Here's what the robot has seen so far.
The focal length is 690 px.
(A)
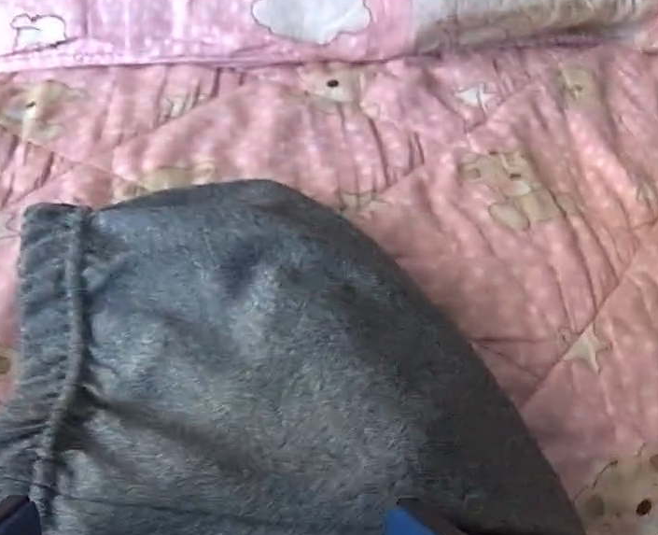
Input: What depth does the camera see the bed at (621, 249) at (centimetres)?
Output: Around 36.6 cm.
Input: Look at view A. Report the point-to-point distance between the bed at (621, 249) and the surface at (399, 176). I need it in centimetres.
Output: 13.0 cm or so.
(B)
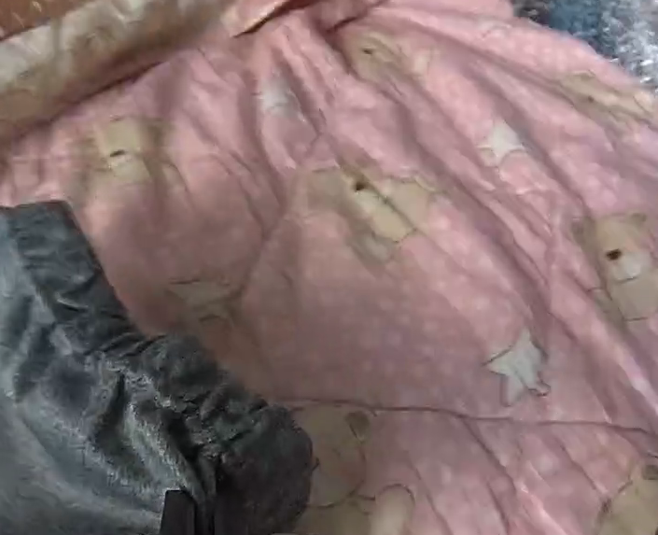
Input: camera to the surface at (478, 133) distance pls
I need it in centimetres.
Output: It's roughly 35.3 cm from the lens.
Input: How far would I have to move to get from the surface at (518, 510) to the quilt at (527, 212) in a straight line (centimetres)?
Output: Estimated: 14.7 cm.
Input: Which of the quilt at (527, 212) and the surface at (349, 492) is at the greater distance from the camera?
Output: The quilt at (527, 212) is further.
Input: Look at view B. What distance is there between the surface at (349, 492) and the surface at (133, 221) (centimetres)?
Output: That's roughly 14.4 cm.
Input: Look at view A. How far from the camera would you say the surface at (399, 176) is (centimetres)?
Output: It's roughly 37.9 cm from the lens.
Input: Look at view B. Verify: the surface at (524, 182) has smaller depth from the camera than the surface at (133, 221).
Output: no
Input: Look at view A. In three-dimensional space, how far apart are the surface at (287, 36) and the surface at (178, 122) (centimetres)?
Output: Roughly 8.2 cm.
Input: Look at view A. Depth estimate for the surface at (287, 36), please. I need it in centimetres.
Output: The surface at (287, 36) sits about 39.1 cm away.
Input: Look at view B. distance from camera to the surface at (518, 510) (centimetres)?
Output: Approximately 20.8 cm.
